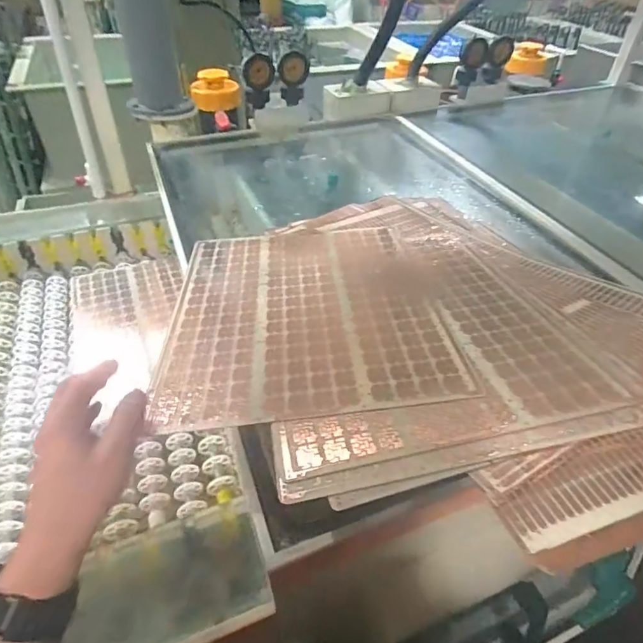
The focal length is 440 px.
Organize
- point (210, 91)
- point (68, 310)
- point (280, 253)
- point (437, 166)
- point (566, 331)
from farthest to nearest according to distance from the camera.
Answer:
point (210, 91), point (437, 166), point (68, 310), point (280, 253), point (566, 331)

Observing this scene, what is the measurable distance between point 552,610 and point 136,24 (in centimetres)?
135.7

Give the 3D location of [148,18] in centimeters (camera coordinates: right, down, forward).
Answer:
(-38.2, -67.3, 97.1)

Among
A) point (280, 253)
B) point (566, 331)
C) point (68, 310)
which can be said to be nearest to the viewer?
point (566, 331)

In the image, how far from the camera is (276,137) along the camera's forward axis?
3.453 ft

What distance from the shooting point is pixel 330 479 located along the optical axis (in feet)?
1.185

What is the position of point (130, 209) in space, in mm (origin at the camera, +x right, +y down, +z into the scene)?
(-464, -271, 1071)

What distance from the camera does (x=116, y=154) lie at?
100.4 centimetres

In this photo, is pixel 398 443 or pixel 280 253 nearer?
pixel 398 443

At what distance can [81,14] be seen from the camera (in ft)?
2.651

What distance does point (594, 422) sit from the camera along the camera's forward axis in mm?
380

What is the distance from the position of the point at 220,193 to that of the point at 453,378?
77.2 cm

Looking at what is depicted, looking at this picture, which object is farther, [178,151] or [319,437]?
[178,151]

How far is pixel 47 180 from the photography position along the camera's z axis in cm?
198.2

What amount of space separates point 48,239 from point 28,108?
126.8cm

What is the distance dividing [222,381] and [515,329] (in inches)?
13.00

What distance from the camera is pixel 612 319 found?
19.82 inches

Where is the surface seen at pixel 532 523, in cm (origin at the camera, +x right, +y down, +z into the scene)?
(15.8, 15.1, 32.9)

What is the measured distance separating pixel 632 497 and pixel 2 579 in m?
0.471

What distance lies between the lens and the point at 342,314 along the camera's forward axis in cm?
54.3

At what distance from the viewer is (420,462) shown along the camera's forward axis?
14.35 inches

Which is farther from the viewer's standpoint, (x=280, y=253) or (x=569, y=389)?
(x=280, y=253)

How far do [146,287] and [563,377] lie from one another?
760 mm
